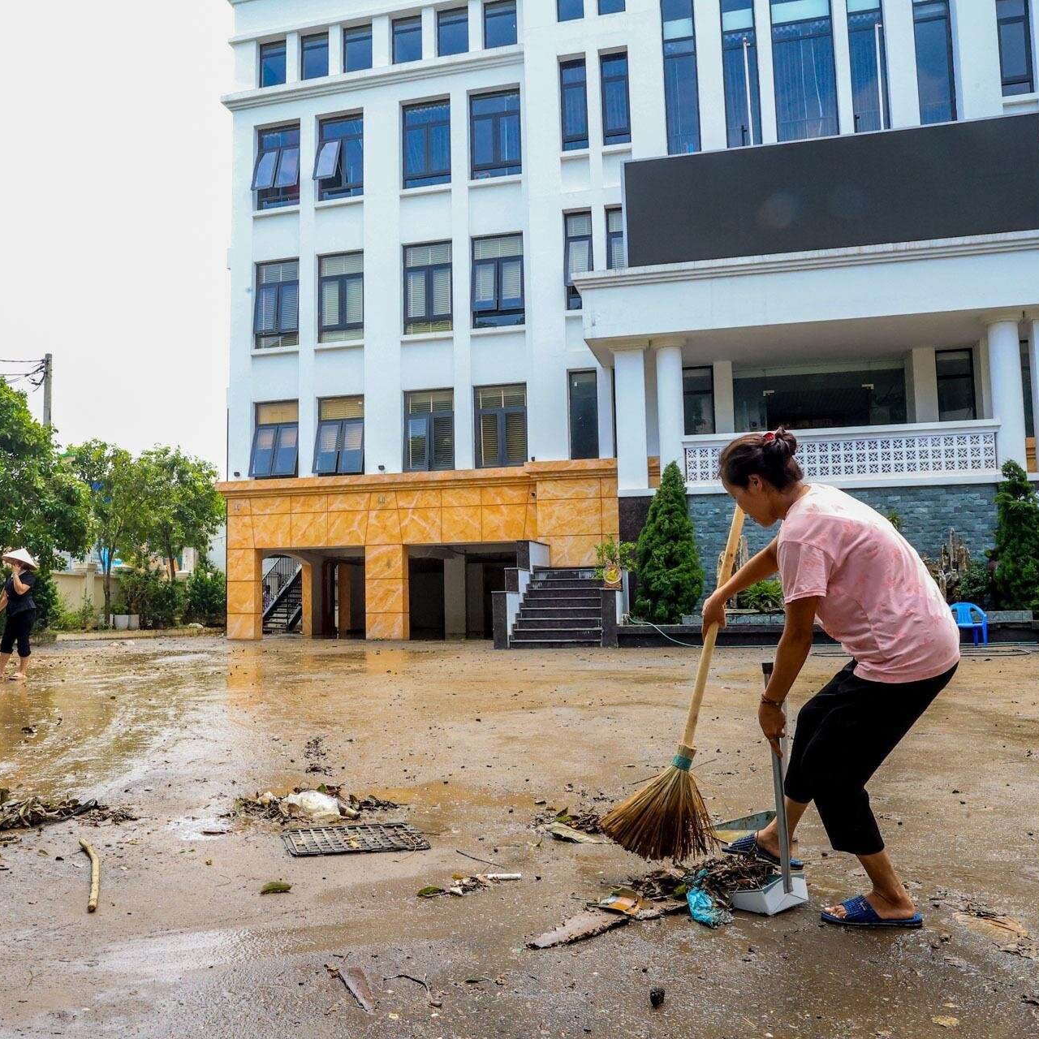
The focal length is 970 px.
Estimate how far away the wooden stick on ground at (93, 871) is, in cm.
392.8
